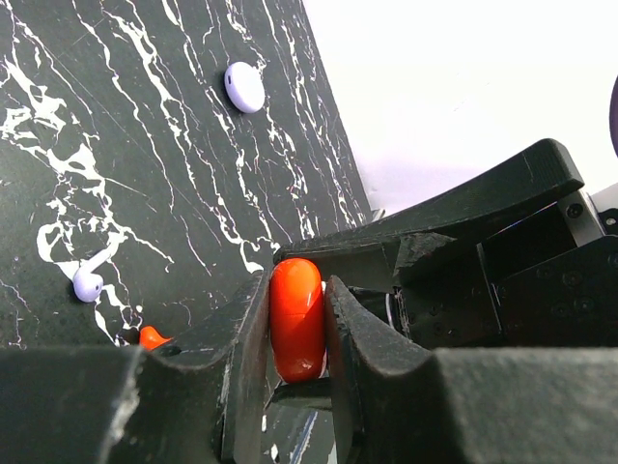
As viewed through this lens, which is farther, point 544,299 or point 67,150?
point 67,150

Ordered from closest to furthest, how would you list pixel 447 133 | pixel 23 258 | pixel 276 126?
pixel 23 258 < pixel 276 126 < pixel 447 133

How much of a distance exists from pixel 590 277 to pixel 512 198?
0.037 meters

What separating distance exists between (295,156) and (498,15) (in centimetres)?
37.6

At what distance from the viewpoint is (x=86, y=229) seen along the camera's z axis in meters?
0.220

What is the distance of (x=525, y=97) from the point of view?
0.577 meters

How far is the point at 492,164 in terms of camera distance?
0.639 metres

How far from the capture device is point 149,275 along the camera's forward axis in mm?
252

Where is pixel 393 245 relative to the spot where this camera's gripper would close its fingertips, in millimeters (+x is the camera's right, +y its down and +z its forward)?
(40, -14, 11)

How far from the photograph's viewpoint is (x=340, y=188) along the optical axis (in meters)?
0.586

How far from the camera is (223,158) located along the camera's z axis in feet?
1.135

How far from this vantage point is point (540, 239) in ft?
0.517

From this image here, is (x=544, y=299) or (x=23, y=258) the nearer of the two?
(x=544, y=299)

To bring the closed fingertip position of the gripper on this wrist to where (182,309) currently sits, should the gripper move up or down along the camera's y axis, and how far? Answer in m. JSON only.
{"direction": "down", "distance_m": 0.035}

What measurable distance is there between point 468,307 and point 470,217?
4.4 centimetres

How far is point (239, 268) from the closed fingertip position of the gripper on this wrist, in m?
0.196

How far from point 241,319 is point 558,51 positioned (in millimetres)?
649

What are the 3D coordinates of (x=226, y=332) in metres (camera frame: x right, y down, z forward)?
(-0.018, 0.023, 0.088)

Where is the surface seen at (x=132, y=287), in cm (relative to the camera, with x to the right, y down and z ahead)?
(-10.8, 3.4, 24.0)

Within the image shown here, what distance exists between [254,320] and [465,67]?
24.77 inches

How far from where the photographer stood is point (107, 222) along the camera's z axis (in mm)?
232

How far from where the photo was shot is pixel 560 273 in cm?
13.8

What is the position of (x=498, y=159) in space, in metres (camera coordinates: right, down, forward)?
(0.330, -0.127, 0.632)

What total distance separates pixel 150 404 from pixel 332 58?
2.259ft

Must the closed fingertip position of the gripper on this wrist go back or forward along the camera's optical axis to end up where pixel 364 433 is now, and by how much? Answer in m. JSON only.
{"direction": "back", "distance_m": 0.087}

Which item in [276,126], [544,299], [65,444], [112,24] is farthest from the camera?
[276,126]

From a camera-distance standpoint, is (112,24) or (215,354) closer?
(215,354)
